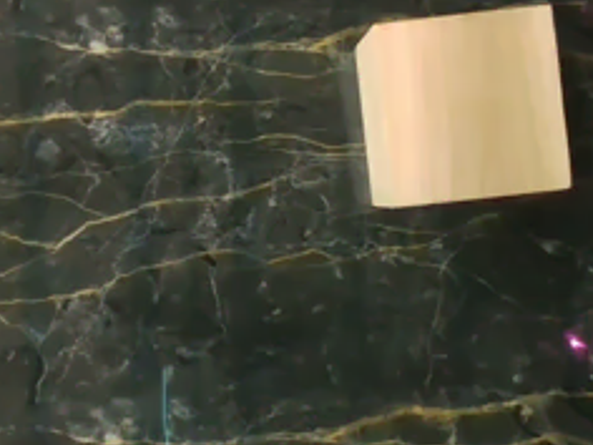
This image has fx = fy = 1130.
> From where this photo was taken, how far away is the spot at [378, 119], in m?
Roughly 0.393 m
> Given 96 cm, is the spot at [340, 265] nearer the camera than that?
Yes
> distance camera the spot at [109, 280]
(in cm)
Roughly 42.0 cm
